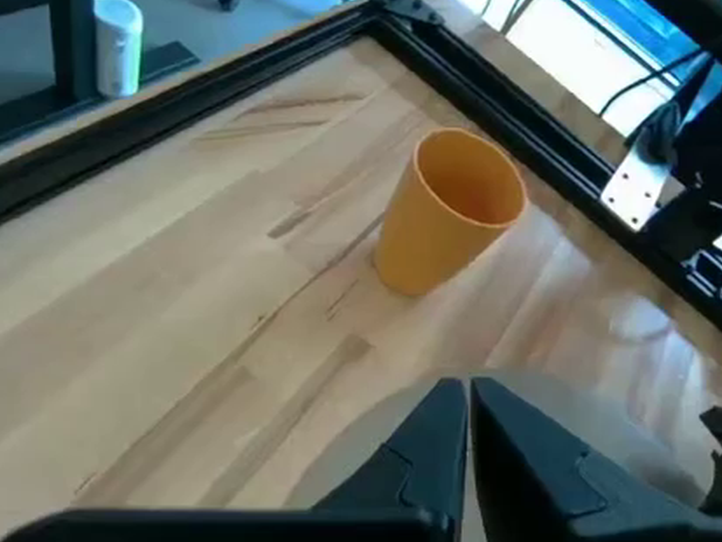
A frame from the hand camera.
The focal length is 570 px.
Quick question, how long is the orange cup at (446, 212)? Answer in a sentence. It measures roughly 11.8 centimeters.
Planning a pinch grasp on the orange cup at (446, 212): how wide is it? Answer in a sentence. I'd estimate 6.9 centimeters.
